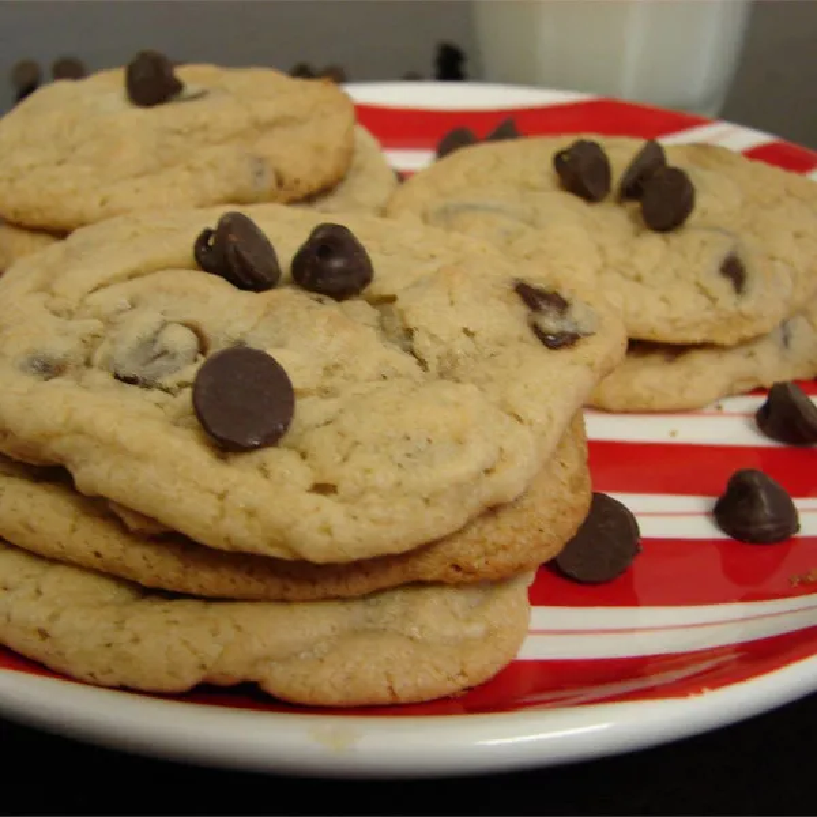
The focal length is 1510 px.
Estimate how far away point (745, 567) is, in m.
0.174
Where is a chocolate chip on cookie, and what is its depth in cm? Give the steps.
Position in the image: (244, 399)
Endpoints: (215, 353), (273, 444)
Span in the image = √((273 - 215)² + (444 - 353)²) = 108 px
Physical span ≈ 1.1 cm
Depth = focal length · physical span / span in the image = 1510 · 1.1 / 108 = 15.4 cm
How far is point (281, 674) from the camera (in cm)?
15.2
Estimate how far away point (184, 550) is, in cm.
15.6
